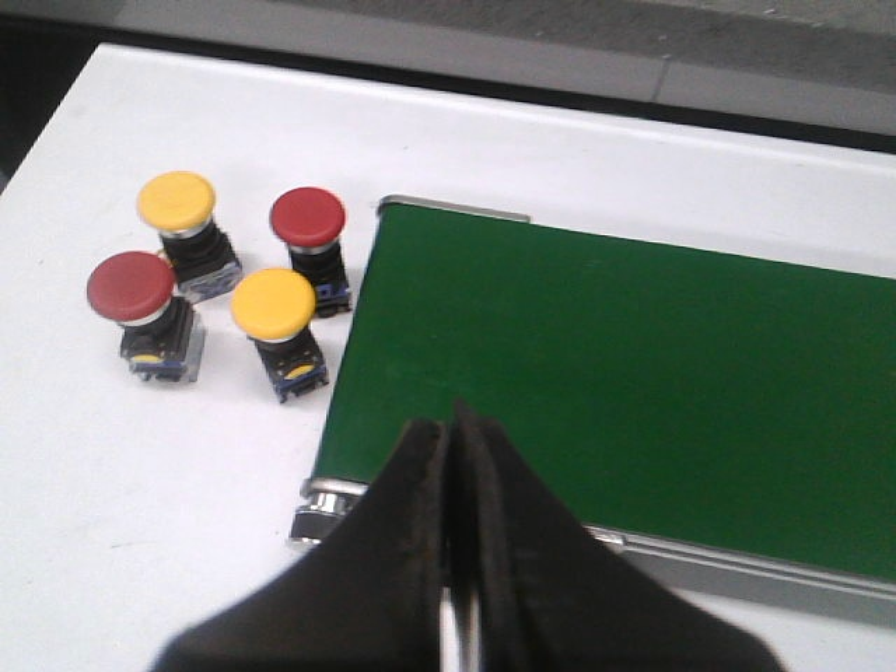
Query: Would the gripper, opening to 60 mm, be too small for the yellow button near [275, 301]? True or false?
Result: false
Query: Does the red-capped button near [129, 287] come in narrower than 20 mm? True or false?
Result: false
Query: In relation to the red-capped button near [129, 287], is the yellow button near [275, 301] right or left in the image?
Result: right
